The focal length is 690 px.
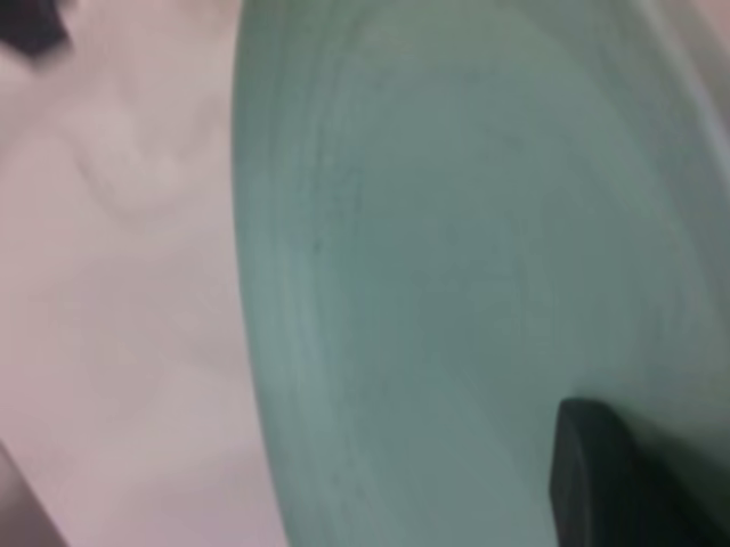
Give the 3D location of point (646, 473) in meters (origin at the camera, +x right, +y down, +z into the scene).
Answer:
(0.040, 0.027, 0.099)

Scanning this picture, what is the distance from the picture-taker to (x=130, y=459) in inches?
13.42

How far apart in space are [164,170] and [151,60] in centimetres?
8.5

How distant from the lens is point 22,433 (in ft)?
1.22

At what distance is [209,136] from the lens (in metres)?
0.40

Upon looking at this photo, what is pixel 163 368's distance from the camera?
353 millimetres

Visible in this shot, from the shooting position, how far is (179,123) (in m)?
0.41

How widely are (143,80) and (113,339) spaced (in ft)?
0.56

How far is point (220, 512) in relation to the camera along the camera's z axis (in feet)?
1.03

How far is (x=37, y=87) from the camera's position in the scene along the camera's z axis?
47.7 centimetres

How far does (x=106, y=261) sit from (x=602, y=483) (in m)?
0.35

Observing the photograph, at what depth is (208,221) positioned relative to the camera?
0.38 m

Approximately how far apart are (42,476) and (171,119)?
0.21 m

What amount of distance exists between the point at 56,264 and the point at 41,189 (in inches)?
2.35

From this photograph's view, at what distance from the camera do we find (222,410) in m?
0.33

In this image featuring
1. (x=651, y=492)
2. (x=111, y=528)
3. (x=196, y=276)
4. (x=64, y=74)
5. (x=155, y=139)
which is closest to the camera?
(x=651, y=492)

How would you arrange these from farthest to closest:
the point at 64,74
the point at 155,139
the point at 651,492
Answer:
the point at 64,74 → the point at 155,139 → the point at 651,492

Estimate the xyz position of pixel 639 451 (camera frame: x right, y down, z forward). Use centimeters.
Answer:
(4.2, 2.6, 10.6)

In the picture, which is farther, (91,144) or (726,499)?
(91,144)

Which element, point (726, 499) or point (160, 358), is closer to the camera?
point (726, 499)

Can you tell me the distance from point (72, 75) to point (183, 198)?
151mm

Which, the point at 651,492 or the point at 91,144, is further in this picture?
the point at 91,144

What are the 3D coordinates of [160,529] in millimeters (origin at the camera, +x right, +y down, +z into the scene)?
(-91, 115, 321)
